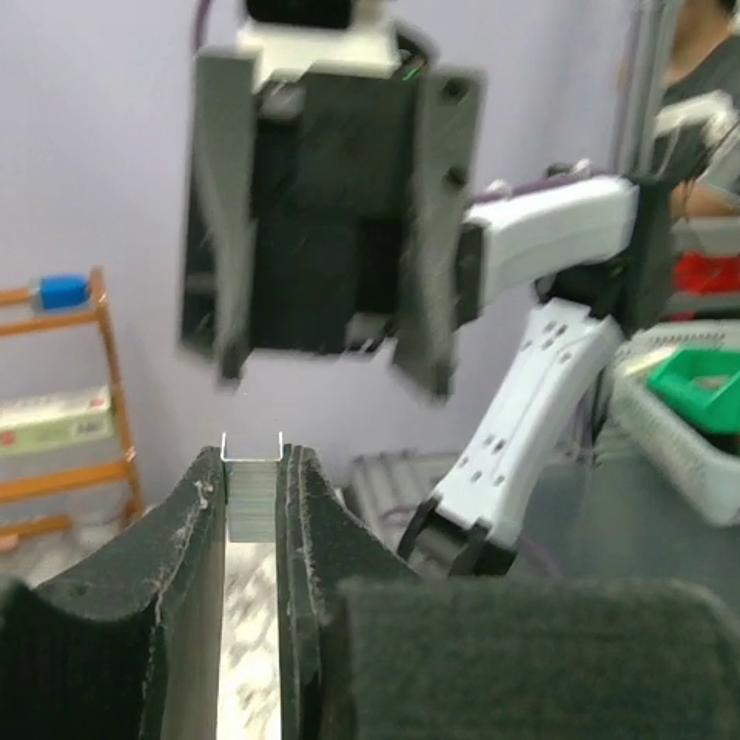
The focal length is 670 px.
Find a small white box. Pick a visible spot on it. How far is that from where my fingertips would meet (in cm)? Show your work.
Where the fingertips would meet: at (258, 462), depth ≈ 14.9 cm
Small white box: at (47, 423), depth ≈ 63.0 cm
Forward = object depth - fingertip depth = 63.0 - 14.9 = 48.1 cm
Right of the fingertips ≈ -22.3 cm
Down from the fingertips ≈ 2.4 cm
Total distance = √(forward² + right² + down²) = √(48.1² + (-22.3)² + 2.4²) = 53.1 cm
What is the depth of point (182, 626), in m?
0.074
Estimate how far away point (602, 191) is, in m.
0.459
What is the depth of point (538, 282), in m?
0.546
